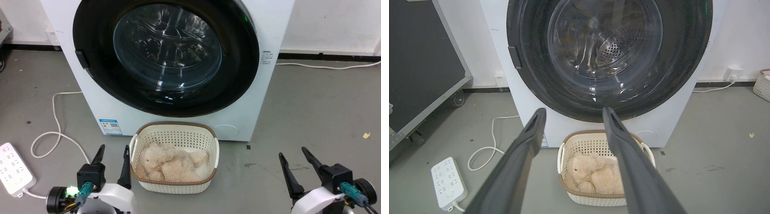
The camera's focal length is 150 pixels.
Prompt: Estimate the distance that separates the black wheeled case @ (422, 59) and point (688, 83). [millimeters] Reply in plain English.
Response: Close to 1232 millimetres.

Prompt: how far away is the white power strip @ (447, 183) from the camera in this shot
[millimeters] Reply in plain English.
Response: The white power strip @ (447, 183) sits about 571 millimetres away.

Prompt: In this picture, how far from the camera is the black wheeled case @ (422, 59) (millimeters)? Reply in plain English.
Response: Roughly 734 millimetres from the viewpoint.

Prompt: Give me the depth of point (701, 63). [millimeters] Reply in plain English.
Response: It's roughly 406 millimetres from the lens.

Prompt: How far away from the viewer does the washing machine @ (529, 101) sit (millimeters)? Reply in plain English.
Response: It's about 513 millimetres away.

